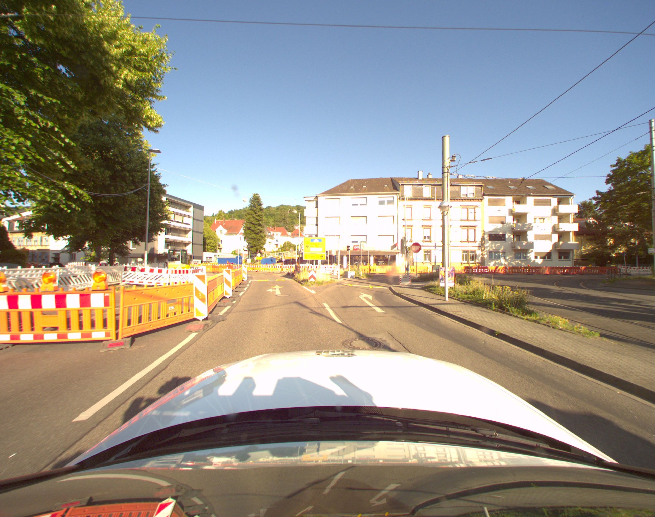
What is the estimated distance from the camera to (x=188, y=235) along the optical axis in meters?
52.4

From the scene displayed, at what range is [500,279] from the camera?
23.3m

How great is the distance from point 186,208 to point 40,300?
5583 cm

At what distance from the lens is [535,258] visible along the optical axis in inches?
1482

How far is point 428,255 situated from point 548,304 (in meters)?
29.0

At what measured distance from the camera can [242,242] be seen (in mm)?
79401

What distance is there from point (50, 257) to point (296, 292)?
67963 millimetres

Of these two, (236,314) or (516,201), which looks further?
(516,201)

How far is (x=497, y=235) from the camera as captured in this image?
125 feet

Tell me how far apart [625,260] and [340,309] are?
177 ft

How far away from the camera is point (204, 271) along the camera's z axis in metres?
20.4

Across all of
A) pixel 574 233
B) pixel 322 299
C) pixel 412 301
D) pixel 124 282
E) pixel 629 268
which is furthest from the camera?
pixel 574 233

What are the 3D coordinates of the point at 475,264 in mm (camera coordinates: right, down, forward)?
(19418, 1001, 33149)

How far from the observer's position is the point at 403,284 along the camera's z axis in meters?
16.2

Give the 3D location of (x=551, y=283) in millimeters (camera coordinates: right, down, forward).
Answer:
(17817, 2110, 19874)

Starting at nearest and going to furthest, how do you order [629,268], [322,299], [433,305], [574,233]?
[433,305] → [322,299] → [629,268] → [574,233]

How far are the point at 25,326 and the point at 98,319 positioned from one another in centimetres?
130

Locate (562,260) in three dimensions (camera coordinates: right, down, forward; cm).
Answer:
(3530, 51, 3760)

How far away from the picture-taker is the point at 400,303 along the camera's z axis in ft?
30.9

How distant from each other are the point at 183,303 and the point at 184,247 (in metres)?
54.4

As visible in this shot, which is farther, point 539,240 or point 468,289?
point 539,240

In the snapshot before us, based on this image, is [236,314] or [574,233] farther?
[574,233]

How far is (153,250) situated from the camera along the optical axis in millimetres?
45241
